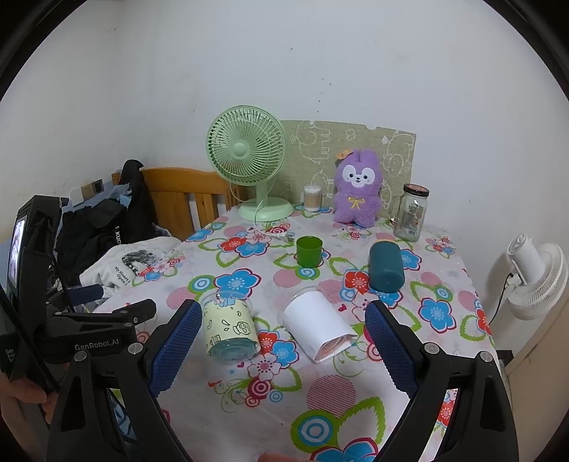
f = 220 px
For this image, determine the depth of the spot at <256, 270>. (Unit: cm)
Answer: 42.7 cm
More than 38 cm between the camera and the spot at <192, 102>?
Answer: yep
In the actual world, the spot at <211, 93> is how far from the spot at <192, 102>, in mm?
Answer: 102 mm
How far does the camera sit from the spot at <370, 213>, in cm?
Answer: 56.7 cm
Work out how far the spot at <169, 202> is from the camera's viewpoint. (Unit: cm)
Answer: 92.6 cm
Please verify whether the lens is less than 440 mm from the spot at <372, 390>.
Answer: yep
